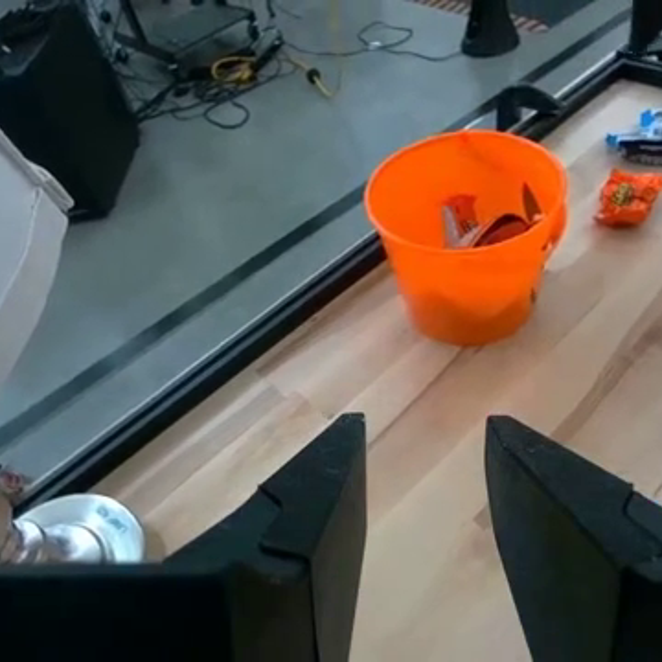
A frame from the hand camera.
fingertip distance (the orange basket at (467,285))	32 cm
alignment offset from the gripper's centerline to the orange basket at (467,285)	right by 6 cm / down by 5 cm
